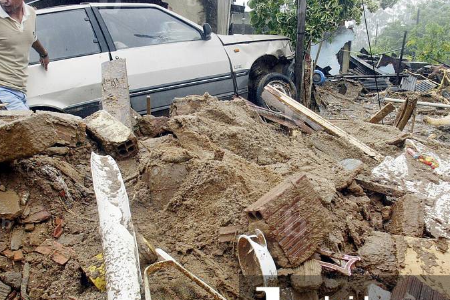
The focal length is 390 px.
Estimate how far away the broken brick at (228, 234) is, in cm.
256.1
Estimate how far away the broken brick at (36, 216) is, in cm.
262.5
